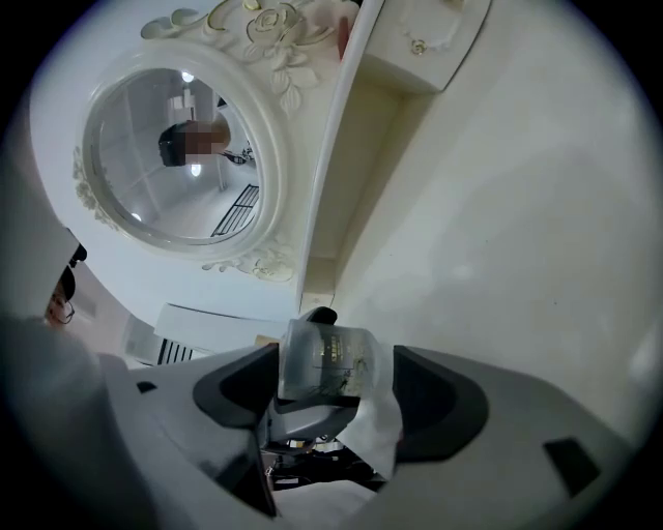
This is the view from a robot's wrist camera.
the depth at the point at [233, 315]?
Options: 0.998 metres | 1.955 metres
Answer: 0.998 metres
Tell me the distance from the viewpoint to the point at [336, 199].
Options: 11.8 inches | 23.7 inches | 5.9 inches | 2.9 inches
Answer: 11.8 inches
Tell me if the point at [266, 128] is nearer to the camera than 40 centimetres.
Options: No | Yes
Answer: Yes
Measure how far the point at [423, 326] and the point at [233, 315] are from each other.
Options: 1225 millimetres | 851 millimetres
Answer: 1225 millimetres
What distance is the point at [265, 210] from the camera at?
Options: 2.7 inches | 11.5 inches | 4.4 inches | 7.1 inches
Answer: 11.5 inches
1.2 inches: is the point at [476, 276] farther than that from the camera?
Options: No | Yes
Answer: Yes
